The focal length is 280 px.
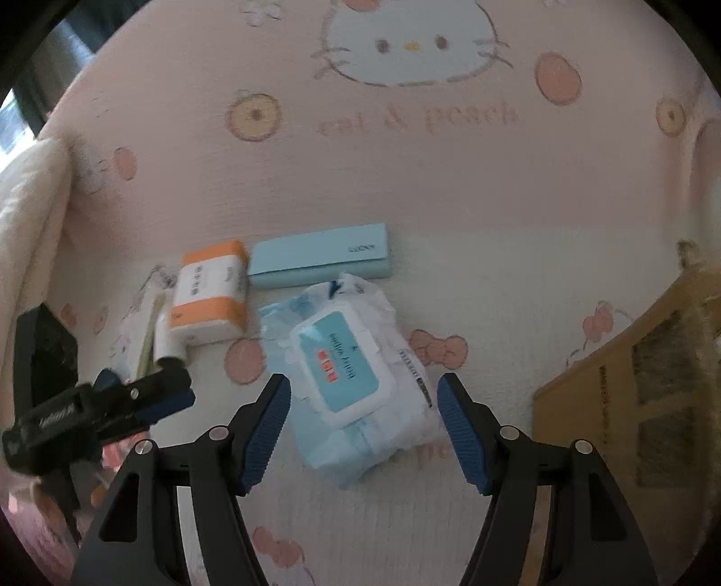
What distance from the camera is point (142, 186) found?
318 mm

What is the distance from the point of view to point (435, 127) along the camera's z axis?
9.47 inches

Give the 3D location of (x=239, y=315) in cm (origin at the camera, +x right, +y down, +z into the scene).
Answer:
(-13.6, 1.3, 28.7)

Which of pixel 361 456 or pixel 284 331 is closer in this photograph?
pixel 361 456

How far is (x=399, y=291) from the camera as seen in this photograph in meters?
0.299

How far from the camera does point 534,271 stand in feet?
0.907

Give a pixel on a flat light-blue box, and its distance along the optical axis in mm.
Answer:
(320, 262), 299 mm

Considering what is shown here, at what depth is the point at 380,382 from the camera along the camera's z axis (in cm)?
21.0

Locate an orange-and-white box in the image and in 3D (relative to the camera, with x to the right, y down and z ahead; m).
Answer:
(210, 289), at (-0.177, -0.017, 0.289)

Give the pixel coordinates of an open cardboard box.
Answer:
(631,406)

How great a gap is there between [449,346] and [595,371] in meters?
0.154

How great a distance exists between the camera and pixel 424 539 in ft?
0.584

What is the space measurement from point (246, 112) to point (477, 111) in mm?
255

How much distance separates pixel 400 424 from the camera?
0.196 metres

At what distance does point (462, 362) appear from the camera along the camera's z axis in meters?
0.252

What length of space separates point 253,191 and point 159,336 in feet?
0.736

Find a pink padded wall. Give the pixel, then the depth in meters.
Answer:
[406,180], 0.286 meters

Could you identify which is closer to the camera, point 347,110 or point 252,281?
point 347,110

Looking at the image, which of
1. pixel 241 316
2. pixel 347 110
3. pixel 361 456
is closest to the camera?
pixel 361 456

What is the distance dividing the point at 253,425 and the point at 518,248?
12.75 inches

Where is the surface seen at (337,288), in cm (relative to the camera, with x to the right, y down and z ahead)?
(-2.4, -1.5, 26.2)
